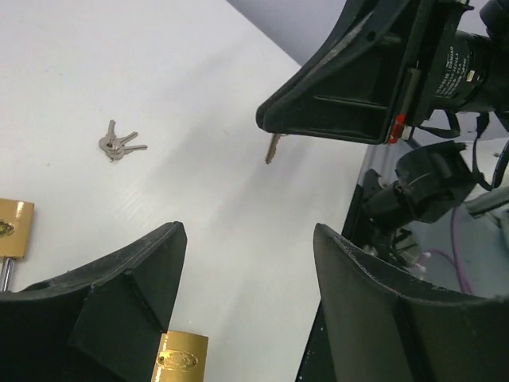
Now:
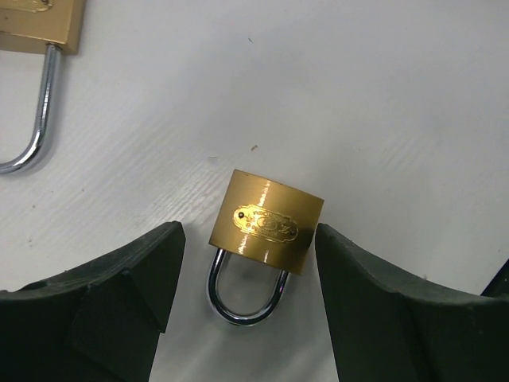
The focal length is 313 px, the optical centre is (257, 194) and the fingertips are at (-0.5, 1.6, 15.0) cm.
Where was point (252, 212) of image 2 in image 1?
[168, 355]
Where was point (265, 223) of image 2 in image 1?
[177, 360]
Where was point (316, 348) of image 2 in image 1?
out of view
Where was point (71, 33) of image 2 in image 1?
[25, 249]
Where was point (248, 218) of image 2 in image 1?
[167, 359]
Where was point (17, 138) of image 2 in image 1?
out of view
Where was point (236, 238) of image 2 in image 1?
[161, 375]
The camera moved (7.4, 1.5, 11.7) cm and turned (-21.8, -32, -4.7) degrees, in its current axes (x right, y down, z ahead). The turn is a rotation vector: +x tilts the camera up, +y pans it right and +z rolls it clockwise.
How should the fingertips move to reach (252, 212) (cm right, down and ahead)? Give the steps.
Match in image 1: (168, 355)
Lens distortion: small
With the camera's turn undone = (168, 355) rotated by (21.8, 32, 4.7) degrees = (342, 221)
Shift in x = 342 - 252 = 90 px
Pixels from centre = 342 - 257 = 85 px
Depth = (focal length · move right - pixels from centre · move ahead) / shift = (313 · 7.4 - 85 · 11.7) / 90 = (2316.2 - 994.5) / 90 = 1321.7 / 90 = 14.7 cm
Right of the camera = (x - centre x) · depth / focal length = (252 - 257) · 14.7 / 313 = -0.2 cm
Down from the camera = (y - centre y) · depth / focal length = (212 - 194) · 14.7 / 313 = 0.8 cm
Offset = (right, down, depth) - fingertips = (-0.2, 0.8, 14.7) - (-0.5, 1.6, 15.0) = (0.3, -0.8, -0.3) cm
Is that point where the fingertips would close? yes
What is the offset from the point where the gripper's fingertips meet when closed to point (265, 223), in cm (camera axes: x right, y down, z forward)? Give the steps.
Match in image 1: (177, 360)
Lens distortion: small
With the camera's turn undone = (177, 360) rotated by (21.8, 32, 4.7) degrees = (350, 227)
Shift in x = 350 - 265 = 85 px
Pixels from centre = 350 - 257 = 93 px
Depth = (focal length · move right - pixels from centre · move ahead) / shift = (313 · 7.4 - 93 · 11.7) / 85 = (2316.2 - 1088.1) / 85 = 1228.1 / 85 = 14.4 cm
Right of the camera = (x - centre x) · depth / focal length = (265 - 257) · 14.4 / 313 = 0.4 cm
Down from the camera = (y - centre y) · depth / focal length = (223 - 194) · 14.4 / 313 = 1.3 cm
Offset = (right, down, depth) - fingertips = (0.4, 1.3, 14.4) - (-0.5, 1.6, 15.0) = (0.9, -0.3, -0.6) cm
Is that point where the fingertips would close? yes
